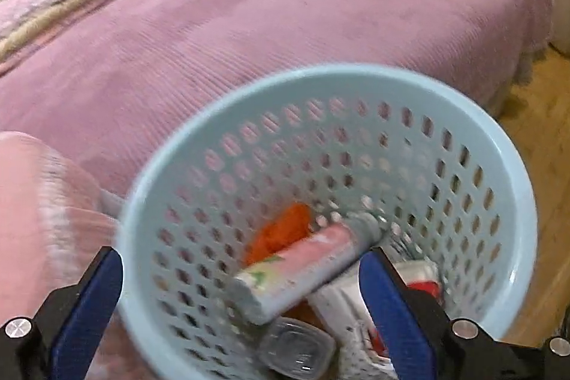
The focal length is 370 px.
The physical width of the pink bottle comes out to 1.8 inches.
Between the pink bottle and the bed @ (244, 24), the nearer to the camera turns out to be the pink bottle.
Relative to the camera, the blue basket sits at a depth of 7.2 inches.
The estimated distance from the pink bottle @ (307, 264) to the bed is 24.4 inches.
